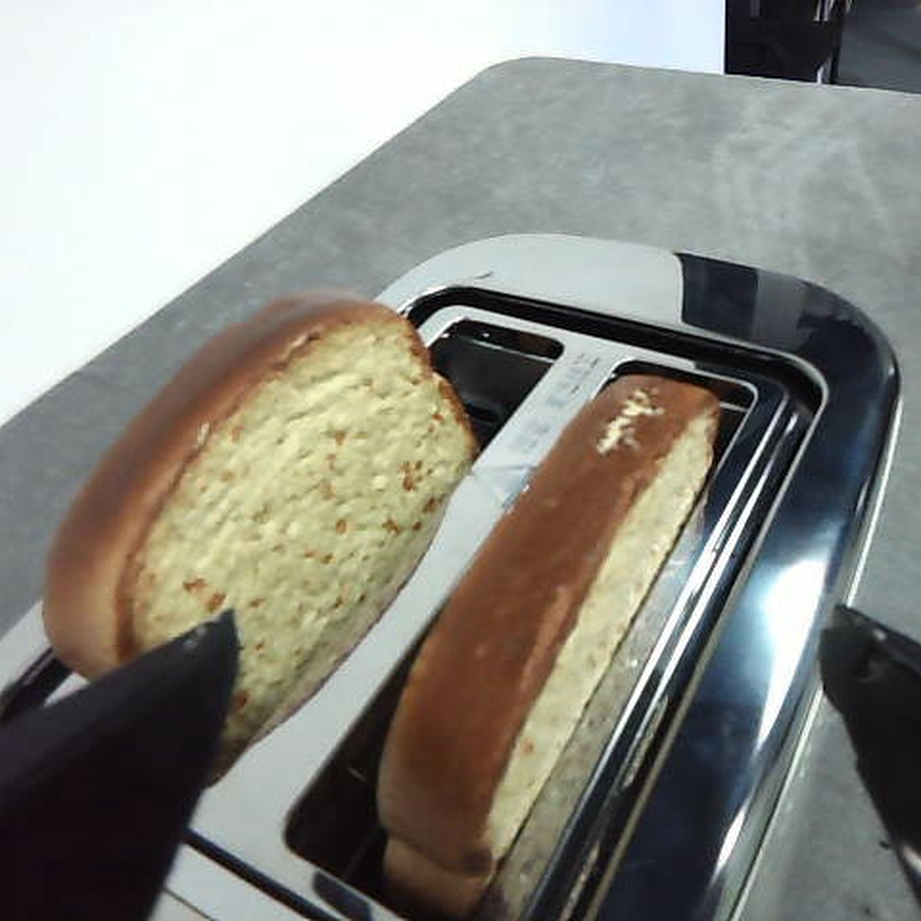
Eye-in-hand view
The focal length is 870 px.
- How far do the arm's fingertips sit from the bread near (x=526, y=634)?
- approximately 6 millimetres
